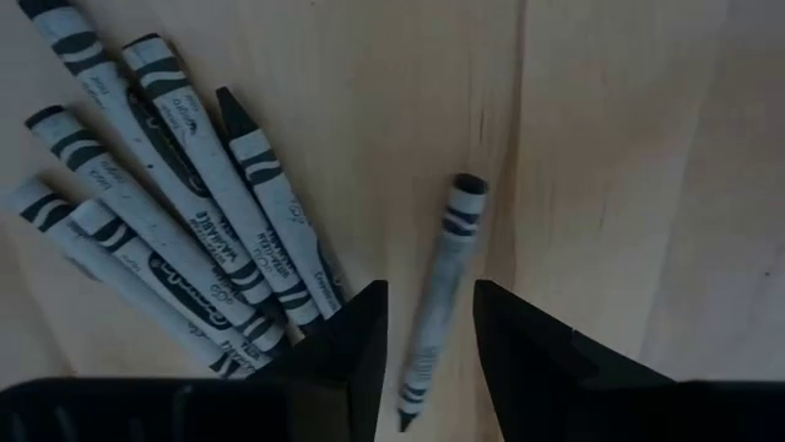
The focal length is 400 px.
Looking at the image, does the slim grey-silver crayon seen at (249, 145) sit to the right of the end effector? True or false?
false
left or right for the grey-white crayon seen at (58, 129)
left
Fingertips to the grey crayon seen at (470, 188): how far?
30 mm
